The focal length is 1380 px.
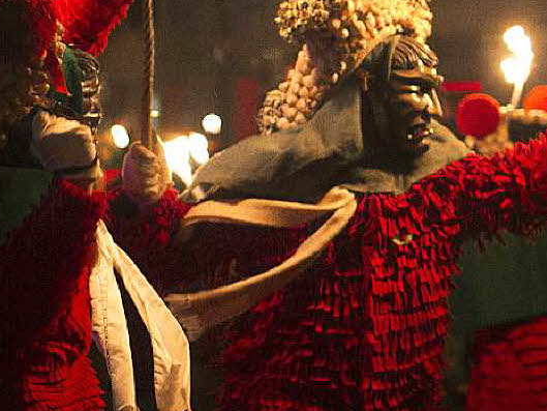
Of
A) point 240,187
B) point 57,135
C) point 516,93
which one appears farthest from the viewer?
point 516,93

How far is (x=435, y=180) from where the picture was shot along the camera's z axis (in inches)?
138

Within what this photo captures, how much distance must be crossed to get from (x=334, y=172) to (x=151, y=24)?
0.67 meters

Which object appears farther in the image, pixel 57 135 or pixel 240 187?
pixel 240 187

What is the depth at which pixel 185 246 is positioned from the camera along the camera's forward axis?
3520mm

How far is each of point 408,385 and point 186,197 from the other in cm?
76

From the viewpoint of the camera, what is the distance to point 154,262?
3506 millimetres

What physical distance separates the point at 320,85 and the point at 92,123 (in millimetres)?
687

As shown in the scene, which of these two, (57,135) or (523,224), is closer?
(57,135)

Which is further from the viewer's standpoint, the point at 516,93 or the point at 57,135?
the point at 516,93

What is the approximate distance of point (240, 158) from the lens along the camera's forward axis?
3.54 metres

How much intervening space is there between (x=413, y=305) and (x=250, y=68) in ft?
59.9

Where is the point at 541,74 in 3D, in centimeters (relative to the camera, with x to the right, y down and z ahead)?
(238, -117, 1227)

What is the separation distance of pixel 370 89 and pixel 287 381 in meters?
0.78

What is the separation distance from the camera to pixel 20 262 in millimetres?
2941

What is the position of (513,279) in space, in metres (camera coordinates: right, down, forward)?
(0.76, 0.23, 4.34)

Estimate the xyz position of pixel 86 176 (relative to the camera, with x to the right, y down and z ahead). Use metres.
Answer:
(-0.40, -0.06, 2.96)

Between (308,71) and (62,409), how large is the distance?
116cm

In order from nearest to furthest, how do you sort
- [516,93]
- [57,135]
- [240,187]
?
[57,135] < [240,187] < [516,93]

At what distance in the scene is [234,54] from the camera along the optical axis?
22046 millimetres

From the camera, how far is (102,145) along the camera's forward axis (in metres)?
12.6

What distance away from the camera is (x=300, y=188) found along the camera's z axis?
11.6ft

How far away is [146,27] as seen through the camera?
3136mm
